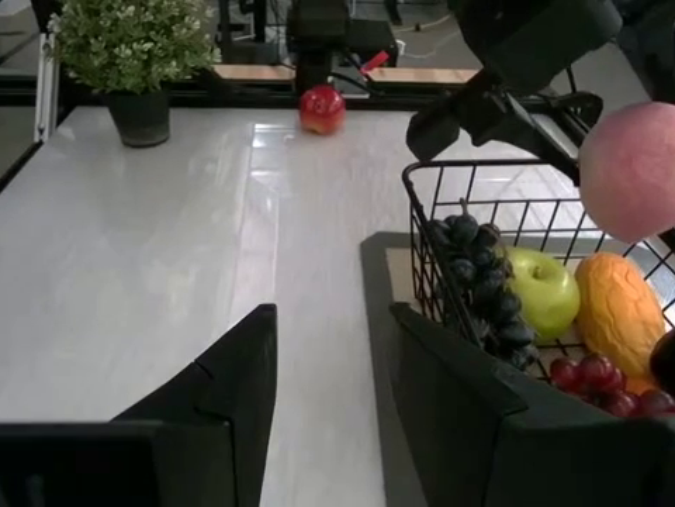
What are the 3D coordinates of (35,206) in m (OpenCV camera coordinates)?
(-0.321, -0.050, 0.465)

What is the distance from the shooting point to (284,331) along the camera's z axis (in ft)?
1.205

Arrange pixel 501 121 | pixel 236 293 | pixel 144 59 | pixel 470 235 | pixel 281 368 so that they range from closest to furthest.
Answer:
pixel 501 121
pixel 470 235
pixel 281 368
pixel 236 293
pixel 144 59

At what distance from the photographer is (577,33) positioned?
20.2 centimetres

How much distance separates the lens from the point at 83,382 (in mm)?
319

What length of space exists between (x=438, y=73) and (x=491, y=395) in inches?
31.10

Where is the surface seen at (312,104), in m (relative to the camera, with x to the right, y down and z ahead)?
(-0.032, -0.189, 0.590)

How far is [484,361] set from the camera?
0.079 metres

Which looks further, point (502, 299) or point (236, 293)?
point (236, 293)

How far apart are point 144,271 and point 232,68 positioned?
0.471m

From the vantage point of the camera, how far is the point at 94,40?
44.4 centimetres

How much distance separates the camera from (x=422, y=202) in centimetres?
51.3

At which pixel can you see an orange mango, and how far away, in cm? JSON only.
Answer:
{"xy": [618, 313], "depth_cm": 33.7}

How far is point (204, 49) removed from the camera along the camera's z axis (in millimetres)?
521

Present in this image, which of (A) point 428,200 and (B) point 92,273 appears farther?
(A) point 428,200

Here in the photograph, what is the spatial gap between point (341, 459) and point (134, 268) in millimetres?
249

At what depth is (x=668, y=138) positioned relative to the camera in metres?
0.255

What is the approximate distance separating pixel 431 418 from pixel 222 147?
1.796ft
